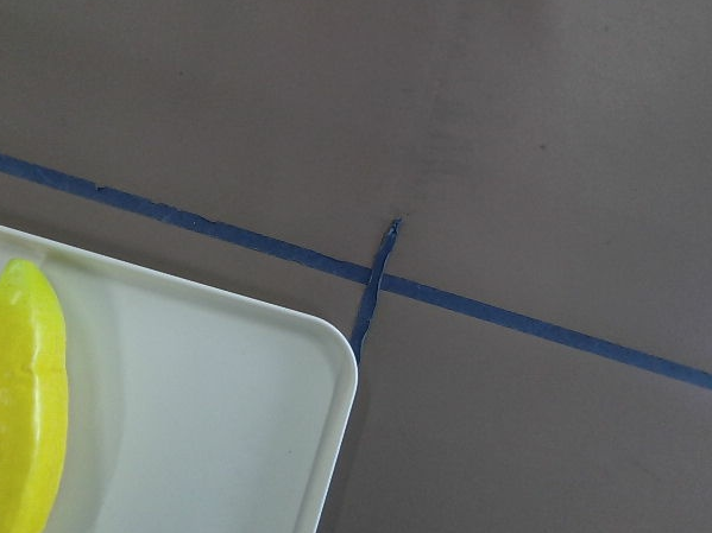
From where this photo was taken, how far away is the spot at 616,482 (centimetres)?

33.4 cm.

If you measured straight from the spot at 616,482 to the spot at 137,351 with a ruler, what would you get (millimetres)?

293 mm.

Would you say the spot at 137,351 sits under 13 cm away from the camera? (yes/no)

No.

